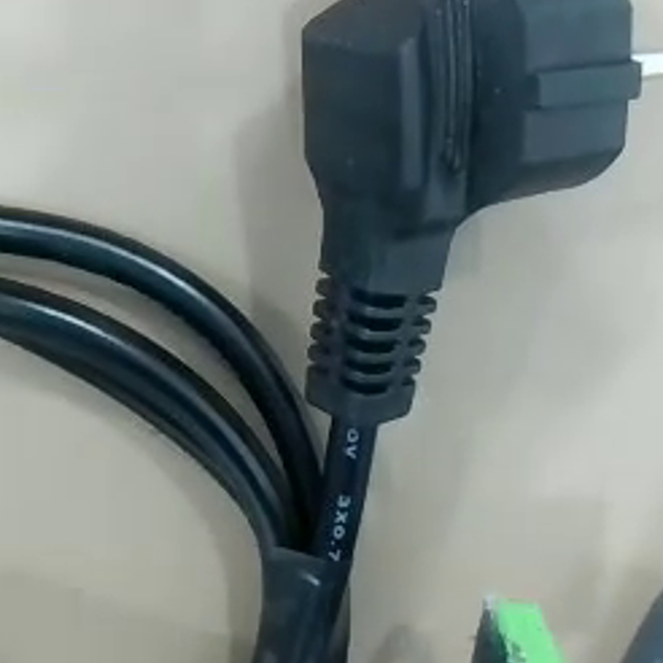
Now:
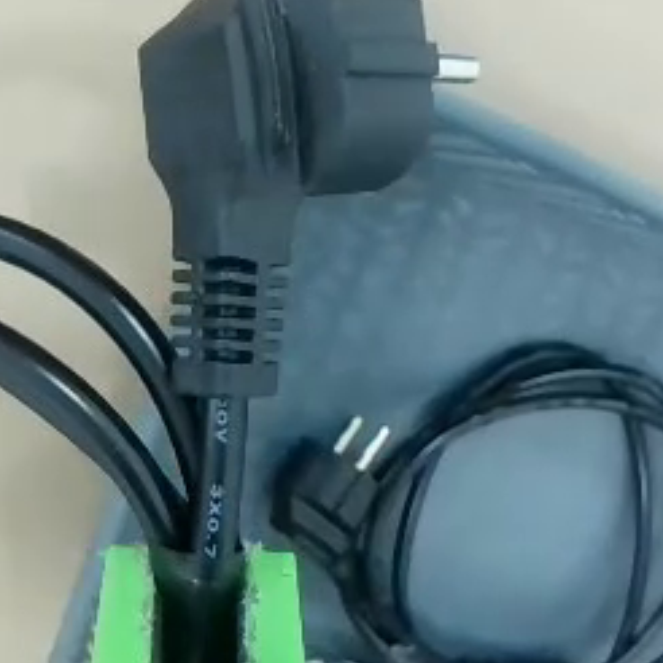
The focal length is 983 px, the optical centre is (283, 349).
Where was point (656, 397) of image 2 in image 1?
out of view
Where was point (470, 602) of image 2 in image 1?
out of view
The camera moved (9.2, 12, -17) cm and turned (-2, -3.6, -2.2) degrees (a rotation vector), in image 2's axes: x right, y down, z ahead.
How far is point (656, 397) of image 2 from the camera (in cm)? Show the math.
Same point in image 1: out of view, so can't triangulate
Depth by eye: about 37.0 cm
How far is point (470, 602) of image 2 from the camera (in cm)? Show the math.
Same point in image 1: out of view, so can't triangulate
Depth by eye: about 39.4 cm
